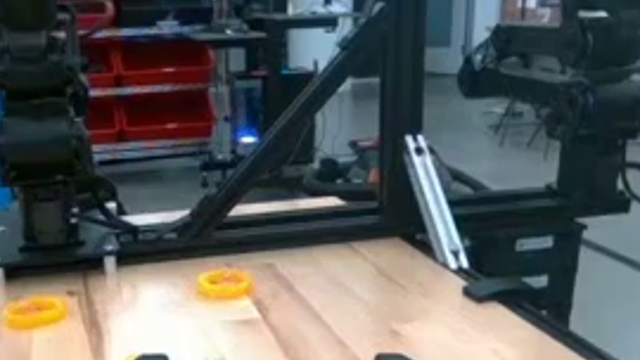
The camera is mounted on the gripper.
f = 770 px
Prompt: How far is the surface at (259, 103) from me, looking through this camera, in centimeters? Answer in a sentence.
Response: I'd say 413.4 cm.

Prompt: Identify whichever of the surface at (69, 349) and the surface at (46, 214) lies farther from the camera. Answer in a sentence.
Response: The surface at (46, 214) is the farther one.

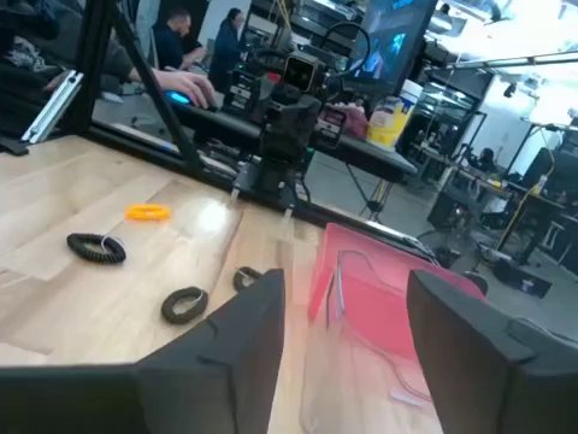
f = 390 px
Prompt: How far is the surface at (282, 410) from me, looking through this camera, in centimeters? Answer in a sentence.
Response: I'd say 32.0 cm.

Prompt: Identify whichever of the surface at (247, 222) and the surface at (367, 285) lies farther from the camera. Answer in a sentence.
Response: The surface at (247, 222) is the farther one.

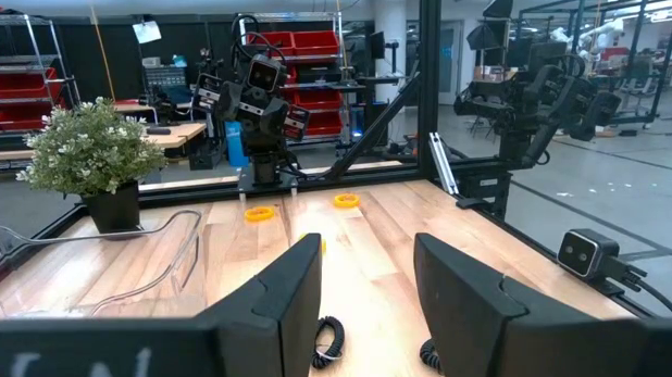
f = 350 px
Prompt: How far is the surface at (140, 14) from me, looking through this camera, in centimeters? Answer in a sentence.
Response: I'd say 388.2 cm.

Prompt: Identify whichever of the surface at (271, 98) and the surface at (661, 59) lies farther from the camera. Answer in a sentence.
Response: The surface at (661, 59) is the farther one.

